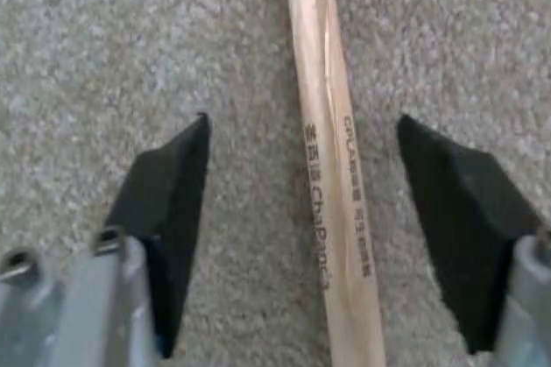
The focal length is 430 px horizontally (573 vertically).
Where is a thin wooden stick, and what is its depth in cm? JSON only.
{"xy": [326, 188], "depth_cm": 15.0}
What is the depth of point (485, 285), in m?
0.089
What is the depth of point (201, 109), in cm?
17.5
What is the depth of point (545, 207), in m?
0.163
